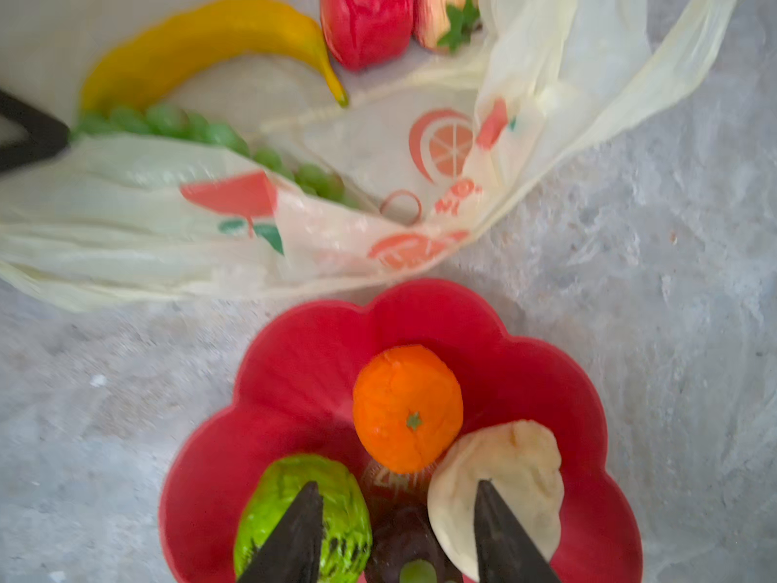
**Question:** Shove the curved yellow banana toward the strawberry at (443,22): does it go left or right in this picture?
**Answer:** right

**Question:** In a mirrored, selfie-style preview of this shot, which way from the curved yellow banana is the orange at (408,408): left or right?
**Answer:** left

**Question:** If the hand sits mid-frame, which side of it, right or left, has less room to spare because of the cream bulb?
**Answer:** right

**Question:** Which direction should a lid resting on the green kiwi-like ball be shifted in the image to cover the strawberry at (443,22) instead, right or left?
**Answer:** right

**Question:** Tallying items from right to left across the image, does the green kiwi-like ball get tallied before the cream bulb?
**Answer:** no

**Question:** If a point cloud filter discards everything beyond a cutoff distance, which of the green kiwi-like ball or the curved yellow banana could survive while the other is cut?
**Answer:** the green kiwi-like ball

